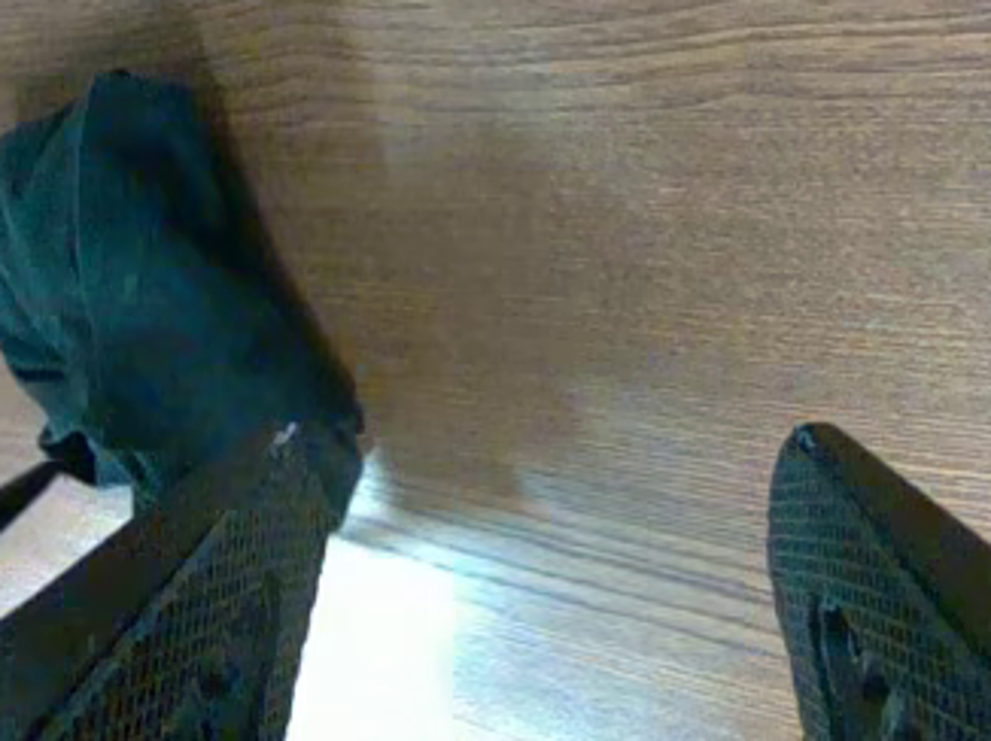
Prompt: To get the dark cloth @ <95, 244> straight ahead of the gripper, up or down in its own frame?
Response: down

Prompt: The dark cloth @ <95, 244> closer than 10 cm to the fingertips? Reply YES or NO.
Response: NO

